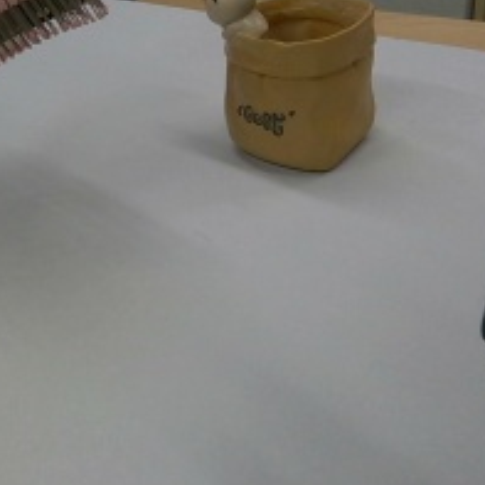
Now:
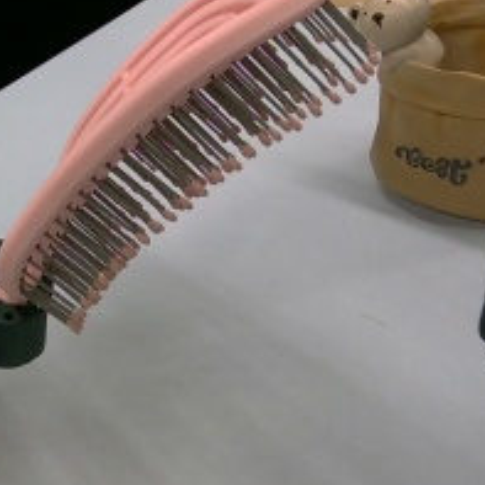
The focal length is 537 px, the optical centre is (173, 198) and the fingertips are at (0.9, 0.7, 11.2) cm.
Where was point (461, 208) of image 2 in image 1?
[284, 157]
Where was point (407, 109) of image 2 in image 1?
[242, 73]
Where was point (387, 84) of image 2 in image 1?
[229, 55]
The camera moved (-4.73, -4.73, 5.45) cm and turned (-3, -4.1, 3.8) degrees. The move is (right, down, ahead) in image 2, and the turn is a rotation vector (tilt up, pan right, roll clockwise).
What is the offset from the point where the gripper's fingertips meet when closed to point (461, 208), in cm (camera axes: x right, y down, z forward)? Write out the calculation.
In image 1: (284, 157)
Lens distortion: small
Without the rotation = (284, 157) rotated by (3, 4.1, -3.8) degrees = (321, 119)
Shift in x = 321 - 461 = -140 px
Pixels from centre = 321 - 173 = 148 px
Depth = (focal length * move right - pixels from centre * move ahead) / shift = (537 * (-4.73) - 148 * 5.45) / (-140) = (-2540.01 - 806.6) / (-140) = -3346.61 / (-140) = 23.9 cm
Right of the camera = (x - centre x) * depth / focal length = (461 - 173) * 23.9 / 537 = 12.8 cm
Down from the camera = (y - centre y) * depth / focal length = (208 - 198) * 23.9 / 537 = 0.4 cm
From the fingertips = (right, down, depth) - fingertips = (12.8, 0.4, 23.9) - (0.9, 0.7, 11.2) = (11.9, -0.3, 12.7) cm
Would closing now pinch that exact spot? no
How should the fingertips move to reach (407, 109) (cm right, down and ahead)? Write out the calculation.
In image 1: (242, 73)
Lens distortion: small
Without the rotation = (242, 73) rotated by (3, 4.1, -3.8) degrees = (273, 36)
Shift in x = 273 - 407 = -134 px
Pixels from centre = 273 - 173 = 100 px
Depth = (focal length * move right - pixels from centre * move ahead) / shift = (537 * (-4.73) - 100 * 5.45) / (-134) = (-2540.01 - 545) / (-134) = -3085.01 / (-134) = 23.0 cm
Right of the camera = (x - centre x) * depth / focal length = (407 - 173) * 23.0 / 537 = 10.0 cm
Down from the camera = (y - centre y) * depth / focal length = (109 - 198) * 23.0 / 537 = -3.8 cm
From the fingertips = (right, down, depth) - fingertips = (10.0, -3.8, 23.0) - (0.9, 0.7, 11.2) = (9.1, -4.5, 11.8) cm
Would closing now pinch that exact spot? no
